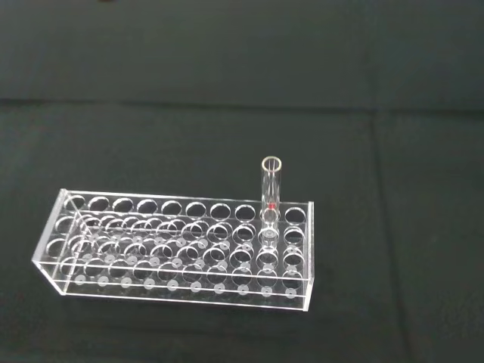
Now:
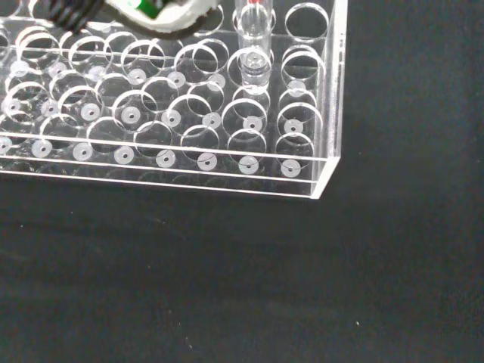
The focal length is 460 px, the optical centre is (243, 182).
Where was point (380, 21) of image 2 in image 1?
[335, 213]
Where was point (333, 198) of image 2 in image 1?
[315, 310]
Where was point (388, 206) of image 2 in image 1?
[347, 315]
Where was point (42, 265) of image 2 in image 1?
[147, 351]
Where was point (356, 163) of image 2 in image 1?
[327, 291]
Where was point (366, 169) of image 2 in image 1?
[333, 294]
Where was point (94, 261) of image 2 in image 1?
[178, 348]
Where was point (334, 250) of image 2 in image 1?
[318, 341]
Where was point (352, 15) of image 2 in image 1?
[319, 210]
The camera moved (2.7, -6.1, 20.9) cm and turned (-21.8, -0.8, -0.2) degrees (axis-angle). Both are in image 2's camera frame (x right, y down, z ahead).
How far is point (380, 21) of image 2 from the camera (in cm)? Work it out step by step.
In image 1: (335, 213)
Lens distortion: small
Corrected for the turn = (335, 213) rotated by (21.8, 0.8, 0.2) degrees = (347, 33)
Parallax in x = 347 - 380 = -33 px
Pixels from centre = 347 - 243 = 104 px
Depth = (focal length · move right - pixels from centre · move ahead) / parallax = (460 · 2.7 - 104 · 20.9) / (-33) = (1242 - 2173.6) / (-33) = -931.6 / (-33) = 28.2 cm
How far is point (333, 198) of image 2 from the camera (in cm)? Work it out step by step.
In image 1: (315, 310)
Lens distortion: small
Corrected for the turn = (315, 310) rotated by (21.8, 0.8, 0.2) degrees = (319, 132)
Parallax in y = 132 - 198 = -66 px
Pixels from centre = 132 - 182 = -50 px
Depth = (focal length · move down - pixels from centre · move ahead) / parallax = (460 · (-6.1) - (-50) · 20.9) / (-66) = (-2806 - (-1045)) / (-66) = -1761 / (-66) = 26.7 cm
